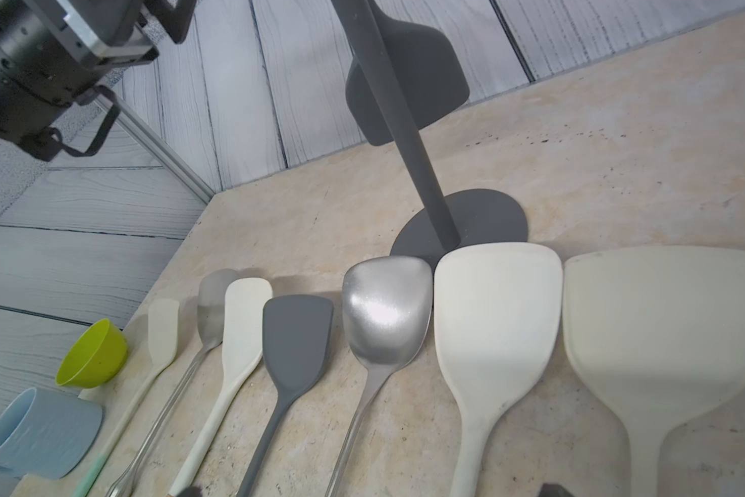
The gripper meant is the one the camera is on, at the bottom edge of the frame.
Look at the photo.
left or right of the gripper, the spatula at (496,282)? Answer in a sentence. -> The spatula at (496,282) is positioned to the gripper's right.
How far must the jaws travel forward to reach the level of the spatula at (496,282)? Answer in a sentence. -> Along where the gripper points, the separation between its tips and the spatula at (496,282) is 0.156 m.
